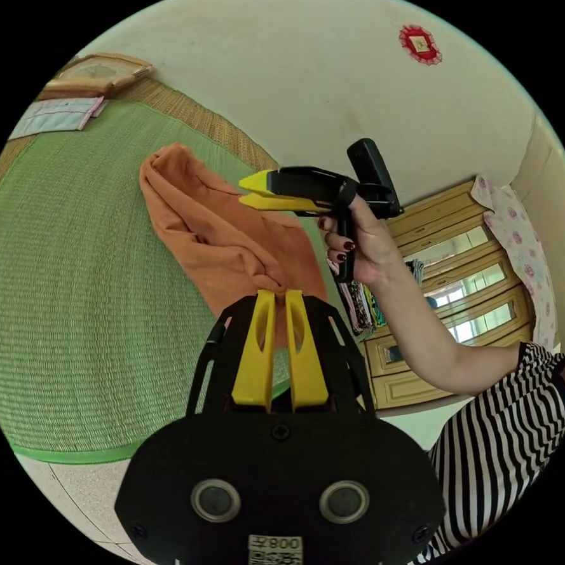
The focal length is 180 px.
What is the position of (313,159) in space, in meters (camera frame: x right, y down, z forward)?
(0.212, -0.863, 1.080)

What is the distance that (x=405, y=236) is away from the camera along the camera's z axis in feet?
5.125

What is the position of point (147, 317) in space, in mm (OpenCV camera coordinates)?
(-177, 42, 191)

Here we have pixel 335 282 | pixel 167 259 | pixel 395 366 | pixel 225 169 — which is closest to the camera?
pixel 167 259

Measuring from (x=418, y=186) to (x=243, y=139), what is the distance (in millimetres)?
1696

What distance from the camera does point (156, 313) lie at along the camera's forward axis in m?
0.203

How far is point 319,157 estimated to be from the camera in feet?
3.504

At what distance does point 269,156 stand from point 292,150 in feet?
0.679

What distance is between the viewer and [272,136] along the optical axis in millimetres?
877

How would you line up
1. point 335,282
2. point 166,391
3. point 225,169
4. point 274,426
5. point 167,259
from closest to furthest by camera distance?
point 274,426
point 166,391
point 167,259
point 225,169
point 335,282

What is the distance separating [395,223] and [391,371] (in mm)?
1531

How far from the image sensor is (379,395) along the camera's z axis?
1454 mm

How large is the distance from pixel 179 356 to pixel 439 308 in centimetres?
201.5

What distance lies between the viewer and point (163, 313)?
0.694 ft

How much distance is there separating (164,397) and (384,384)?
1968 mm

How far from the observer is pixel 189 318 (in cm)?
24.1

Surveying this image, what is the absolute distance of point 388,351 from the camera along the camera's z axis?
5.028ft

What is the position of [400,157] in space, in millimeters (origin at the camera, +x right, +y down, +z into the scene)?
(938, -1022, 1059)

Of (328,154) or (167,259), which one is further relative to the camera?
(328,154)

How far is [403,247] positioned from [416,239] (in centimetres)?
16.7

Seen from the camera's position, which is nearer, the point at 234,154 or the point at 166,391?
the point at 166,391

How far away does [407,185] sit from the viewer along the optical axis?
135.4cm

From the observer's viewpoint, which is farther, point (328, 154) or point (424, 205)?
point (424, 205)
